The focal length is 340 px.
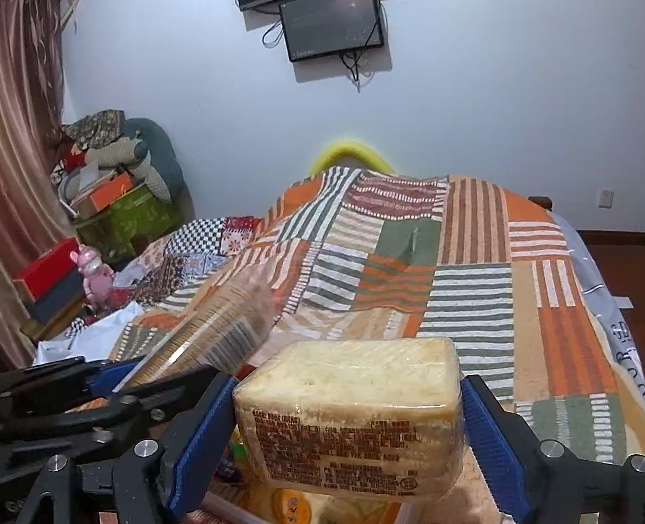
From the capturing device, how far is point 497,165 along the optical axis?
132.2cm

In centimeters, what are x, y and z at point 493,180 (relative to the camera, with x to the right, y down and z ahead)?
(75.6, -38.4, 136.1)

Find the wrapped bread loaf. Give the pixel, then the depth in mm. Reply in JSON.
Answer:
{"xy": [350, 414], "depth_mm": 87}

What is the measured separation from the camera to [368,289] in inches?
20.72

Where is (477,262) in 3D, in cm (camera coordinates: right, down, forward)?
(24.2, -0.4, 49.6)

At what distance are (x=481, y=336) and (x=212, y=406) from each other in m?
0.354

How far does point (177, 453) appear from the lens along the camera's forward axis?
6.8 cm

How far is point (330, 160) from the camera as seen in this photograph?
148.7 cm

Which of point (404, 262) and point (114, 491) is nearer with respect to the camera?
point (114, 491)

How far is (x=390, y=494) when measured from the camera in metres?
0.084

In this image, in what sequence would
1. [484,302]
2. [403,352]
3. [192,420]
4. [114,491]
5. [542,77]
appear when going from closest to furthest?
1. [114,491]
2. [192,420]
3. [403,352]
4. [484,302]
5. [542,77]

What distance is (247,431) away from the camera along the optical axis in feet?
0.324

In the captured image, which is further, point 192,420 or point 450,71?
point 450,71

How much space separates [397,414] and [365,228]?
0.533 meters

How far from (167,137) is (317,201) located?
134.5 cm

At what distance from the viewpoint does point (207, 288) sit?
592 millimetres

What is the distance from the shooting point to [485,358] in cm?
32.2

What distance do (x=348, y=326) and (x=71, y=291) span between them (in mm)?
1062
